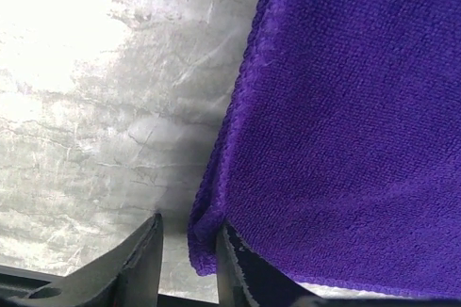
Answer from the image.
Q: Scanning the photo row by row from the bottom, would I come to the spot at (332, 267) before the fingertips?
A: yes
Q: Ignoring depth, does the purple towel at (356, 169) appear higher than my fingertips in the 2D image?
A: yes
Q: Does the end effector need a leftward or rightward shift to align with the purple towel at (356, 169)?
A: right
